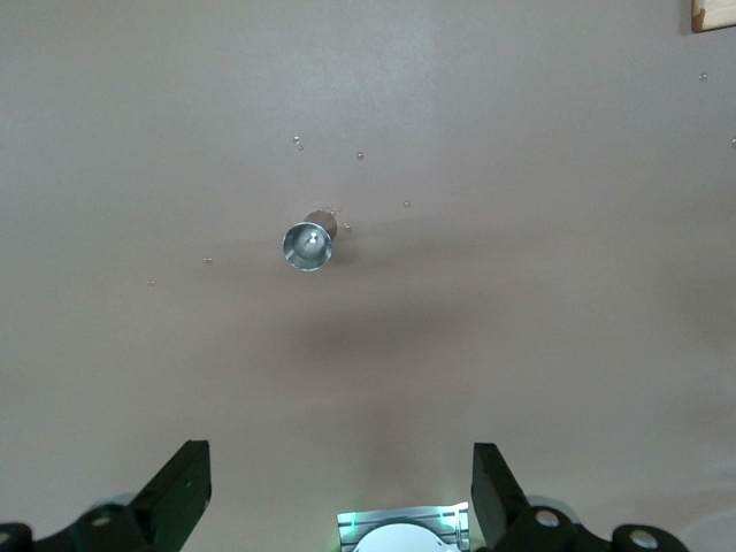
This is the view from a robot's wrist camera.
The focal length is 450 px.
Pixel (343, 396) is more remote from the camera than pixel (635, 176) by 0.08 m.
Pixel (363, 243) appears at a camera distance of 0.55 m.
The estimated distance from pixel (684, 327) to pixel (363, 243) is 0.44 m.
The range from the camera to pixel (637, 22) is 0.48 m.
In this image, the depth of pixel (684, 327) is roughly 0.58 m.
